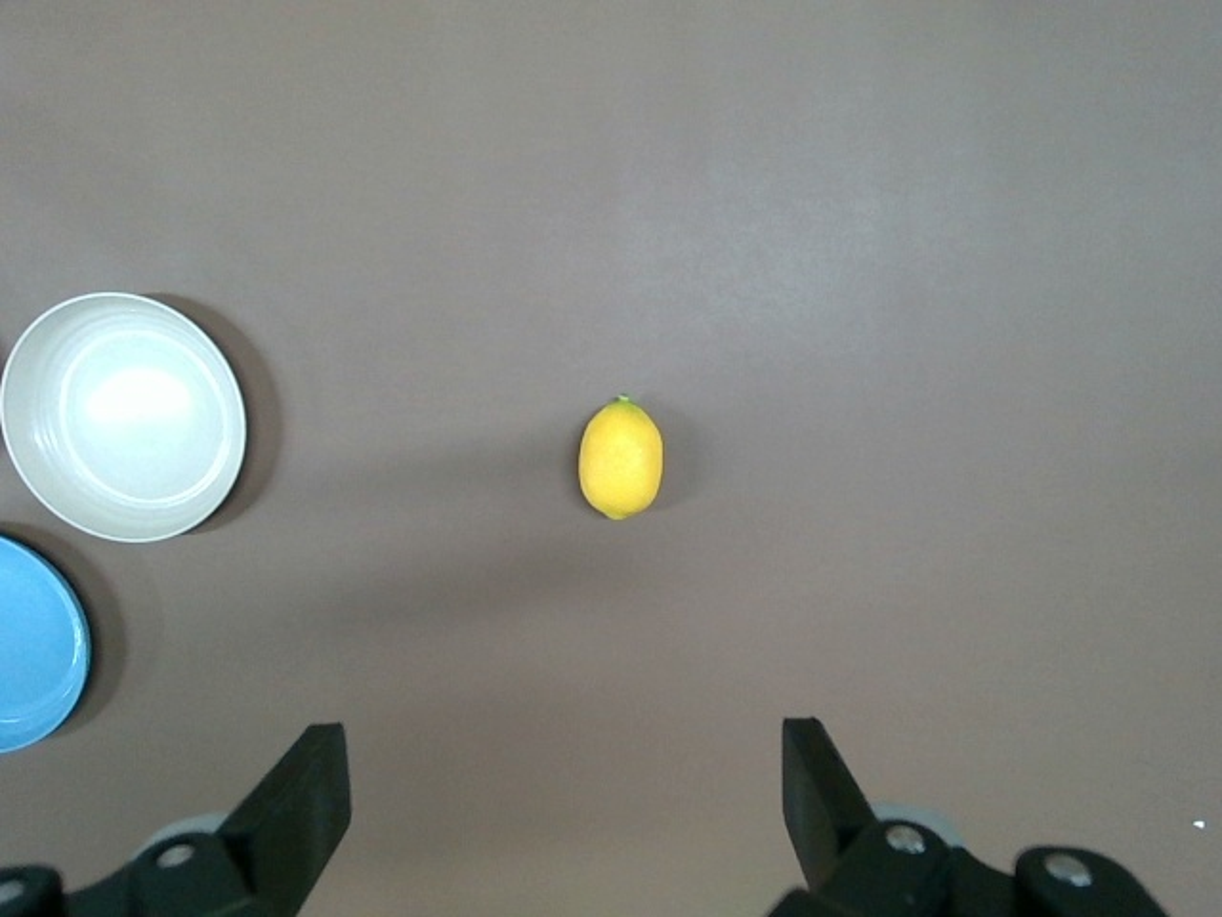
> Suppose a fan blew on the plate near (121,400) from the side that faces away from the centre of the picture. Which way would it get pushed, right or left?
right
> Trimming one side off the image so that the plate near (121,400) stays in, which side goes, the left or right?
right
